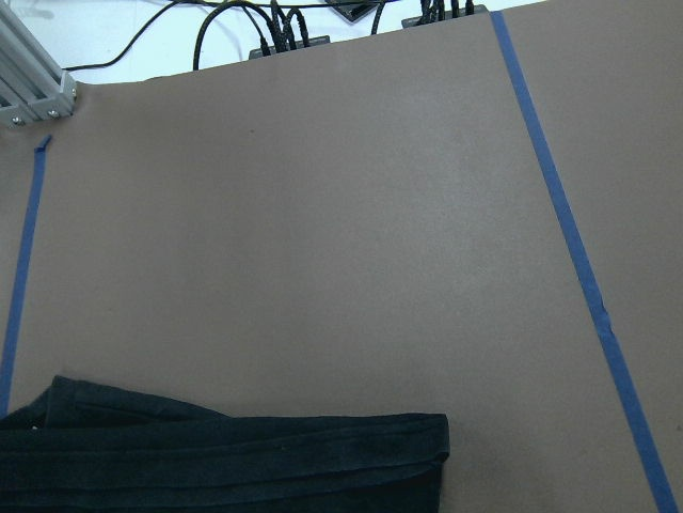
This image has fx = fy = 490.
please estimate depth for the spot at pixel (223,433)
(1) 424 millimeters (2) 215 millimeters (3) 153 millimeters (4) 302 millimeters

4

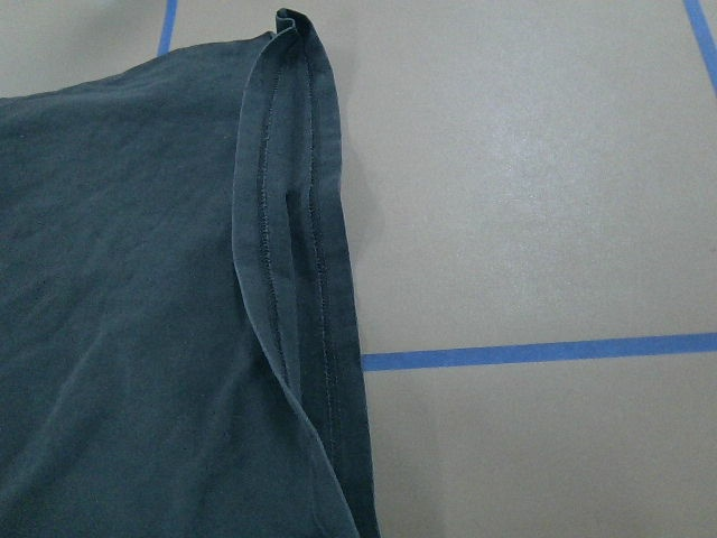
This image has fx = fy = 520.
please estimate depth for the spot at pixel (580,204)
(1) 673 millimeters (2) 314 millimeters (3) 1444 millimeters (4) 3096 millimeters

2

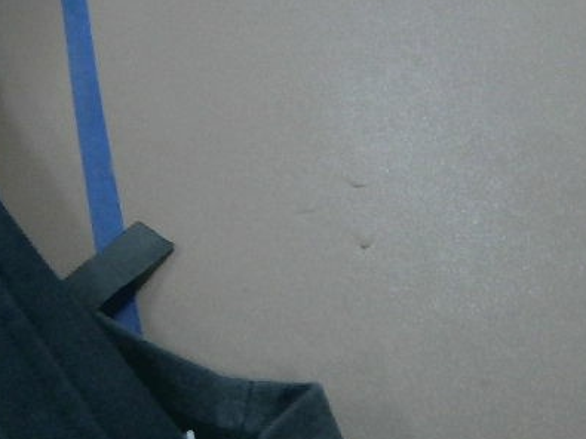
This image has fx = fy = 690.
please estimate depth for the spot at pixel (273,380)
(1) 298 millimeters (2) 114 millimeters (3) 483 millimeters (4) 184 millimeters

4

